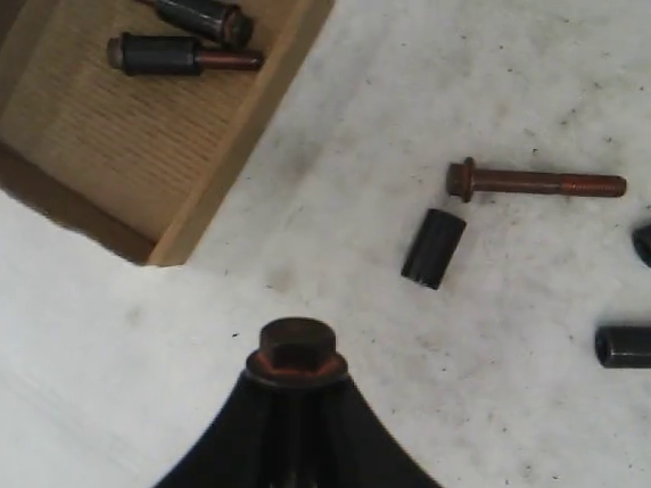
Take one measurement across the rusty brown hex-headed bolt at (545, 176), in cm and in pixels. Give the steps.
True size ≈ 6.7 cm
Edge pixels: (446, 180), (606, 175)
Size in pixels = √((606 - 446)² + (180 - 175)²) = 160 px
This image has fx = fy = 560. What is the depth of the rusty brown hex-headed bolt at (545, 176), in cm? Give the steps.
Depth = focal length × true size / size in pixels = 560 × 6.7 / 160 = 23.4 cm
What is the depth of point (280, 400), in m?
0.101
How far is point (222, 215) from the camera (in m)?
0.276
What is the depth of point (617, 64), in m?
0.249
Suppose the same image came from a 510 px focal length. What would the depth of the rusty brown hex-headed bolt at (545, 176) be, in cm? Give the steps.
Depth = focal length × true size / size in pixels = 510 × 6.7 / 160 = 21.4 cm
